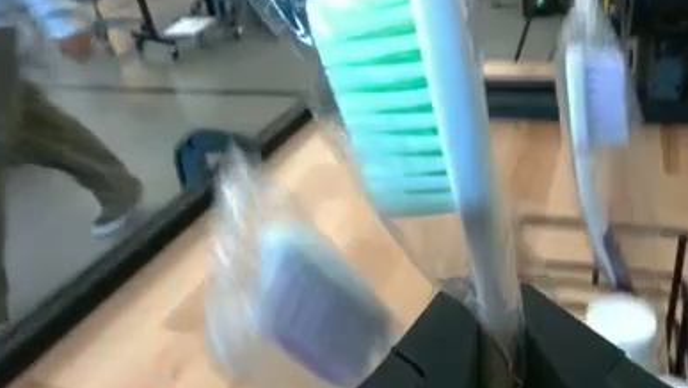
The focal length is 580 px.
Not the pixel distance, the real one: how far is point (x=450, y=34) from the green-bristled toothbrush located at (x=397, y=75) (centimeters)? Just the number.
1.0

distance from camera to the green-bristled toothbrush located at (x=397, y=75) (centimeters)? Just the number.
8.0

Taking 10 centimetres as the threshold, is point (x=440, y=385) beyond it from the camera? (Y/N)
N

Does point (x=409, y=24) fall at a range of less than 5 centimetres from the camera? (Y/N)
N

